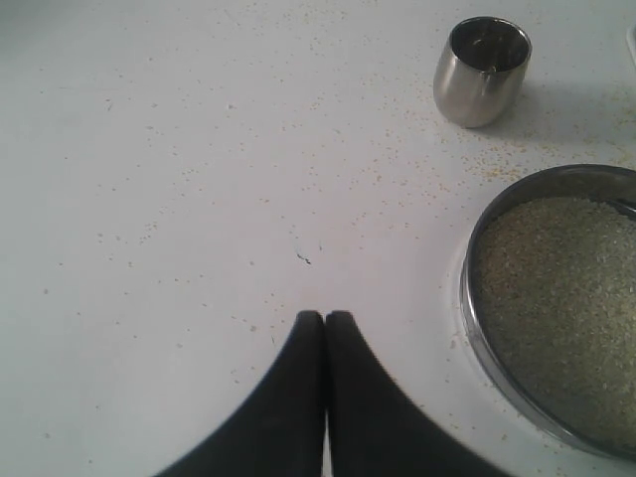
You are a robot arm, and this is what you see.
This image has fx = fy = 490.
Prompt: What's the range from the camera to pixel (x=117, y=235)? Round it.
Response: Roughly 42cm.

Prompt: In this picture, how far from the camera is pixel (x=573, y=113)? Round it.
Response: Roughly 46cm.

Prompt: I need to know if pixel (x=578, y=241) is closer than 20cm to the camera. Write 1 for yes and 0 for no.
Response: 0

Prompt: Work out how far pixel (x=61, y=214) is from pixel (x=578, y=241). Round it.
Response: Roughly 43cm.

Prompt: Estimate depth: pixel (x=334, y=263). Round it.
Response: Roughly 40cm.

